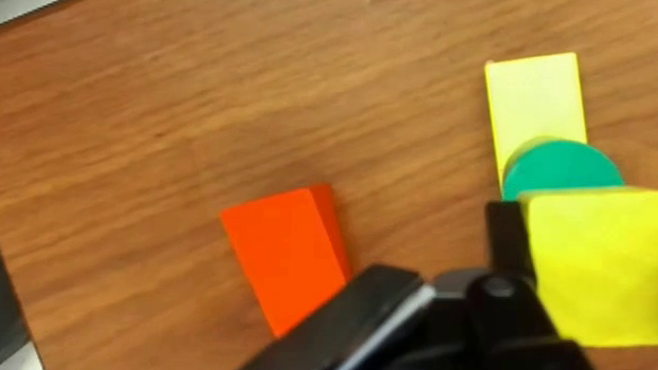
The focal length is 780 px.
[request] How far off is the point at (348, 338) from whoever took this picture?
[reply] 11.2 centimeters
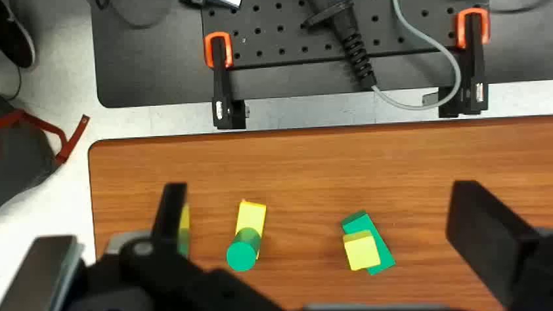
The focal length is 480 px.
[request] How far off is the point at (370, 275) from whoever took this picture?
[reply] 55.5 centimeters
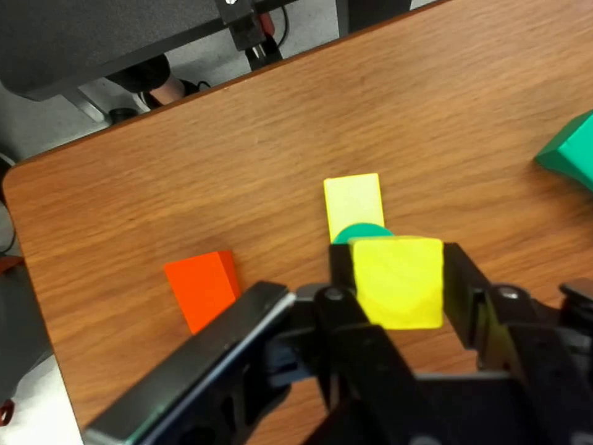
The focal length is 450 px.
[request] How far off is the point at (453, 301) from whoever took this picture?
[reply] 14.9 centimeters
